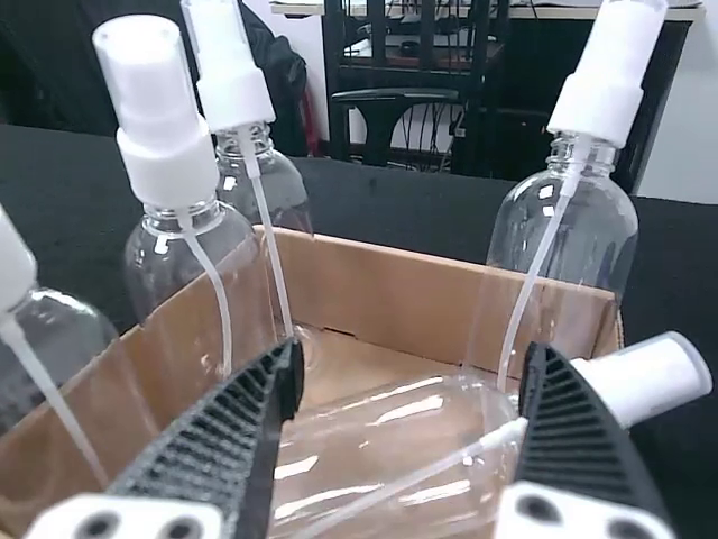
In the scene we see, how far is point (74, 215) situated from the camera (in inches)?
13.42

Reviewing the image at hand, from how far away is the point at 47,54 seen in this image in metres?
0.604

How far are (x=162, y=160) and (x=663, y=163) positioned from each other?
5.634 ft

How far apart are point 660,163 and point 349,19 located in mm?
1027

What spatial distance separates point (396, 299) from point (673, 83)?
1.546 metres

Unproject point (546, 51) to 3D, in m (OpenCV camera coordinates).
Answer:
(0.526, -0.641, 1.490)

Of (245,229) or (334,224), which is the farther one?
(334,224)

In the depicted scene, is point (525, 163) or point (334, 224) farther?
point (525, 163)

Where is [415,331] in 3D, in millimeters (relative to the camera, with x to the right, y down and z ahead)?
(23, 29, 238)

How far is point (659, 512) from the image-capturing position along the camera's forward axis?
0.074m

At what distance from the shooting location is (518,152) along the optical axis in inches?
62.19

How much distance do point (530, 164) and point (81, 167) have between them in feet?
4.652

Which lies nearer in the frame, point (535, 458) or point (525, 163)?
point (535, 458)

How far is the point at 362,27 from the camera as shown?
1.233 m

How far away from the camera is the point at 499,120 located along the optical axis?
5.096 ft

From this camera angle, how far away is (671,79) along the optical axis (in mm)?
1405

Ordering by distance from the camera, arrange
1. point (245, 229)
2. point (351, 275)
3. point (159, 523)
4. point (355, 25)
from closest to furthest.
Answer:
point (159, 523)
point (245, 229)
point (351, 275)
point (355, 25)

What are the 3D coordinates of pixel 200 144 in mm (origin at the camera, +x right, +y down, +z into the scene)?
(-45, -34, 136)

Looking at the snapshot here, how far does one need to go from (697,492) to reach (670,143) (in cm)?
160.0

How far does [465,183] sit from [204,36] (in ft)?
0.748

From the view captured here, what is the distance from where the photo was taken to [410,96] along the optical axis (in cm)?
87.2

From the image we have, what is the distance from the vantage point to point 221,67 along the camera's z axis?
17.1 centimetres

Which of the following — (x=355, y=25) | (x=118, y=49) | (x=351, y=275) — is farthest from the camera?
(x=355, y=25)
